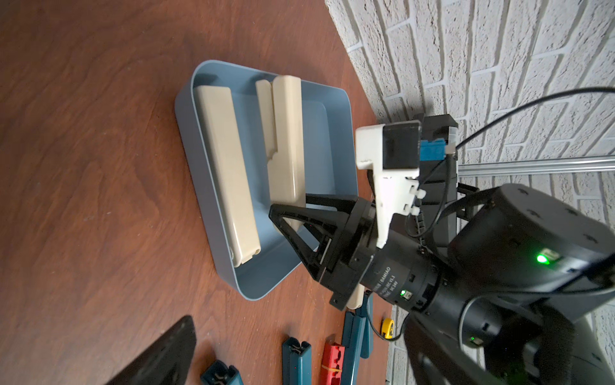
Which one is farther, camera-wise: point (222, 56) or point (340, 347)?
point (340, 347)

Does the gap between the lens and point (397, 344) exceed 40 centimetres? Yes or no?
yes

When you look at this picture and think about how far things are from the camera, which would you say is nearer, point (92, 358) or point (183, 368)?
point (183, 368)

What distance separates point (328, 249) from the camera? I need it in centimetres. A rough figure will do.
roughly 19 centimetres

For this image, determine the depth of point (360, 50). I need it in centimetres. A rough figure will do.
roughly 48 centimetres

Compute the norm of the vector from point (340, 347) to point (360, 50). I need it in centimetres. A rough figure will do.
roughly 57 centimetres

